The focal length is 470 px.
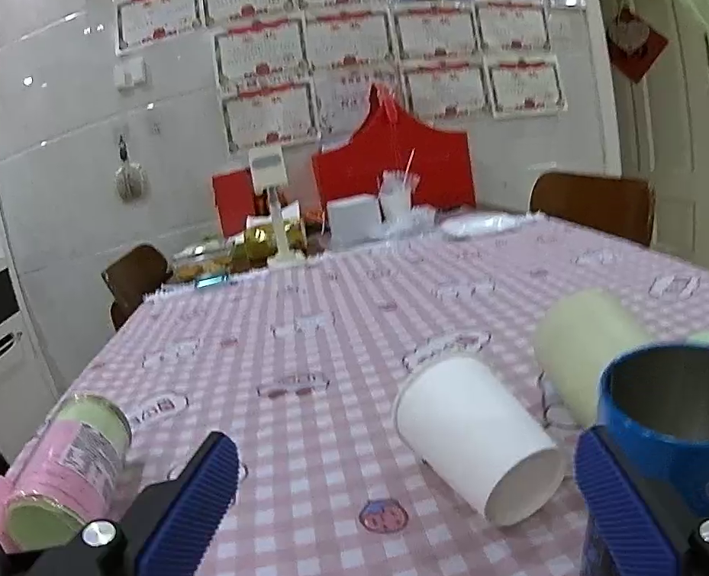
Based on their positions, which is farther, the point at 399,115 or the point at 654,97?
the point at 654,97

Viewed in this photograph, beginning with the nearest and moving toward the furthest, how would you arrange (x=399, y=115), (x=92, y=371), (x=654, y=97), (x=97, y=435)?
(x=97, y=435) < (x=92, y=371) < (x=399, y=115) < (x=654, y=97)

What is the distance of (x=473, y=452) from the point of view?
0.709 feet

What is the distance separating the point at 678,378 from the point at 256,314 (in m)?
0.56

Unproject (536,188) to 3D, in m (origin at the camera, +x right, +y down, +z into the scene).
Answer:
(0.471, -0.265, 1.156)

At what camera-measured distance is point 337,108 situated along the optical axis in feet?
4.31

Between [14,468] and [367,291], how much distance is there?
19.34 inches

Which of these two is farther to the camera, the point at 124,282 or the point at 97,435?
the point at 124,282

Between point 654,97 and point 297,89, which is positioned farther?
point 654,97

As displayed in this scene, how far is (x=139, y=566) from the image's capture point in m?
0.07

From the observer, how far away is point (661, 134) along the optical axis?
1898 millimetres

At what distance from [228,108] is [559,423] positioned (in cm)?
126.3

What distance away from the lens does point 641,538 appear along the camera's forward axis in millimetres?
69

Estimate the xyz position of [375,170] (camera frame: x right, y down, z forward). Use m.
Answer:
(0.051, -0.298, 1.174)

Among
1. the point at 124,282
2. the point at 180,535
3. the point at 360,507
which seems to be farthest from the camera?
the point at 124,282

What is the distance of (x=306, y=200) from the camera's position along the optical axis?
1371 mm

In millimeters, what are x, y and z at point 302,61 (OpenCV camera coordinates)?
(-164, -660, 1262)

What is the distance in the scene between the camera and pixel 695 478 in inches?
3.87

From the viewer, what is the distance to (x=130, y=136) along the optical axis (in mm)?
1248

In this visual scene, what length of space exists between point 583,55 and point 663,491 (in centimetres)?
169.4

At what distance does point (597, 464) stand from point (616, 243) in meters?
0.68

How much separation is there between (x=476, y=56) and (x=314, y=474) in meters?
1.39

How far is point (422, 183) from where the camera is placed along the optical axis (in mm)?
1195
